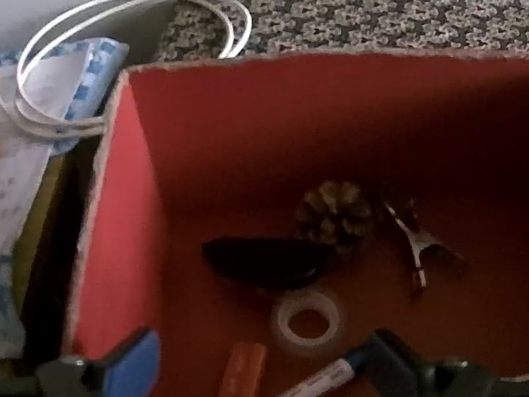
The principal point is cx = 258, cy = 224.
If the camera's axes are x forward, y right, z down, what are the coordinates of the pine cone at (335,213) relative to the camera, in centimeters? (28.5, 4.0, -0.4)
